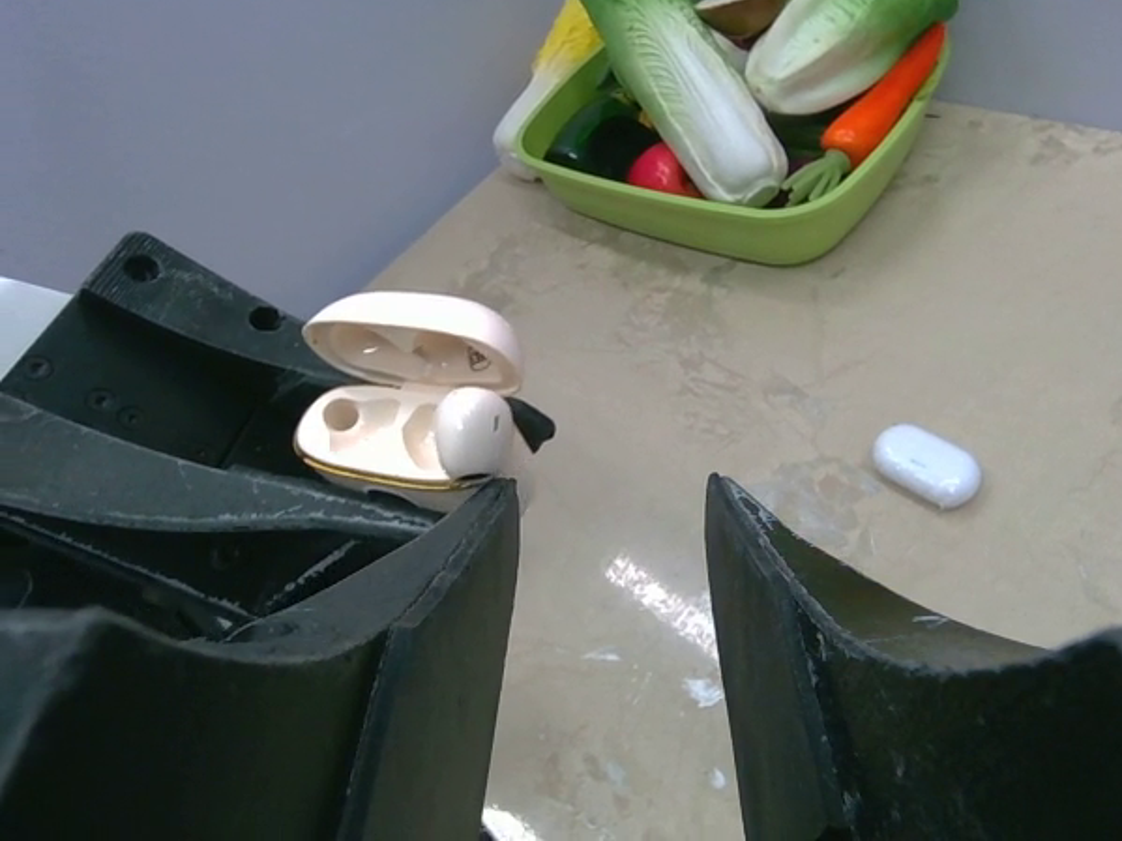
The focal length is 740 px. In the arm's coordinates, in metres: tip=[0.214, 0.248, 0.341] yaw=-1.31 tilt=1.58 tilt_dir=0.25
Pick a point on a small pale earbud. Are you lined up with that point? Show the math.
Small pale earbud: at (472, 424)
Going straight down, the gripper lands at: (798, 818)
Offset right in the picture: about -0.019 m
Offset up in the picture: about 0.005 m
Picture right, in the arm's axes = (cos(yaw), sin(yaw)) = (cos(-1.31), sin(-1.31)) = (0.258, -0.966)
Picture up, in the arm's axes = (-sin(yaw), cos(yaw)) = (0.966, 0.258)
Move = offset right * picture right + offset up * picture up = -0.019 * (0.258, -0.966) + 0.005 * (0.966, 0.258) = (0.000, 0.020) m
Target = tip + move = (0.214, 0.248) + (0.000, 0.020) = (0.214, 0.268) m
Distance to move = sqrt(0.000^2 + 0.020^2) = 0.02000 m
Lined up (within 0.02 m)? 0.02000 >= 0.02, so no
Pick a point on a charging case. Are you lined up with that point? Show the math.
Charging case: at (422, 345)
Going straight down, the gripper lands at: (798, 818)
Offset right in the picture: about -0.034 m
Offset up in the picture: about 0.029 m
Picture right, in the arm's axes = (cos(yaw), sin(yaw)) = (cos(-1.31), sin(-1.31)) = (0.258, -0.966)
Picture up, in the arm's axes = (-sin(yaw), cos(yaw)) = (0.966, 0.258)
Move = offset right * picture right + offset up * picture up = -0.034 * (0.258, -0.966) + 0.029 * (0.966, 0.258) = (0.019, 0.040) m
Target = tip + move = (0.214, 0.248) + (0.019, 0.040) = (0.233, 0.288) m
Distance to move = sqrt(0.019^2 + 0.040^2) = 0.044 m
Lined up (within 0.02 m)? 0.044 >= 0.02, so no
